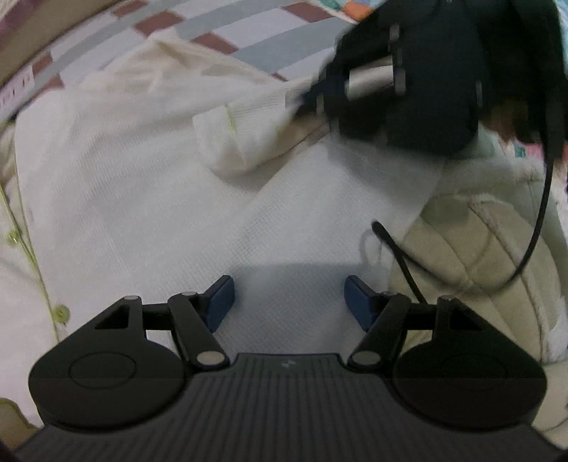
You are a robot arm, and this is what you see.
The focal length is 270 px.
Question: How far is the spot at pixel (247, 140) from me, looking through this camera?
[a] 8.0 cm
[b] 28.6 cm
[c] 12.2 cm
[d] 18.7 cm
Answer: [d] 18.7 cm

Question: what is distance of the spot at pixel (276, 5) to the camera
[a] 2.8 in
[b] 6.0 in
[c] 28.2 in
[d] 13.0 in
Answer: [d] 13.0 in

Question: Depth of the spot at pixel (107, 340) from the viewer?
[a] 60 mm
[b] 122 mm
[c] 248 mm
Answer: [a] 60 mm

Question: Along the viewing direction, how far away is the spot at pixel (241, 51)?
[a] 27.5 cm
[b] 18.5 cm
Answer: [a] 27.5 cm

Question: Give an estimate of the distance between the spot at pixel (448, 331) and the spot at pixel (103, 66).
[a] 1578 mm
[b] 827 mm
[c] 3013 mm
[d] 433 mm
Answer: [d] 433 mm

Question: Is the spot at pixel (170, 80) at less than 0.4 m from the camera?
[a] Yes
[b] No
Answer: [a] Yes

